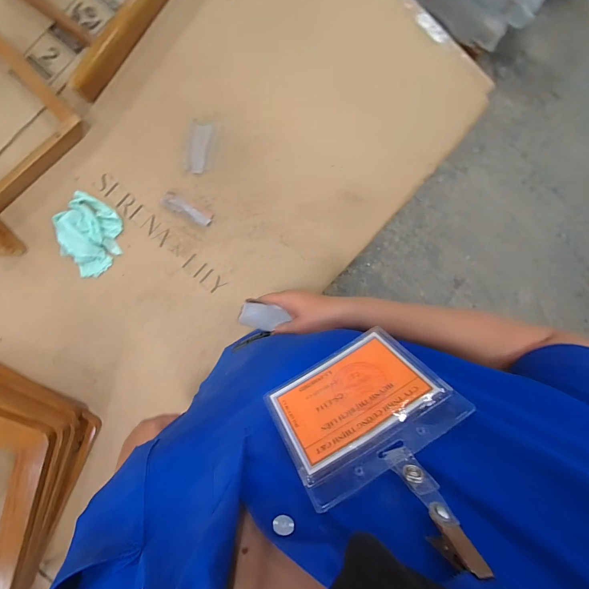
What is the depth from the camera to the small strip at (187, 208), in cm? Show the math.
Edge pixels: (163, 196), (211, 222)
True size across the view ≈ 12.4 cm
Apparent size = √((211 − 163)² + (222 − 196)²) = 55 px
Focal length ≈ 310 px
Distance = focal length × true size / apparent size = 310 × 12.4 / 55 = 69.9 cm
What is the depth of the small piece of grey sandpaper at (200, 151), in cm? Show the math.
Edge pixels: (206, 121), (192, 174)
True size across the view ≈ 12.4 cm
Apparent size = √((206 − 192)² + (174 − 121)²) = 55 px
Distance = focal length × true size / apparent size = 310 × 12.4 / 55 = 69.9 cm
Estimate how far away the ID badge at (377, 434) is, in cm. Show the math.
Edge pixels: (266, 396), (493, 576)
True size across the view ≈ 16.4 cm
Apparent size = √((493 − 266)² + (576 − 396)²) = 290 px
Distance = focal length × true size / apparent size = 310 × 16.4 / 290 = 17.5 cm
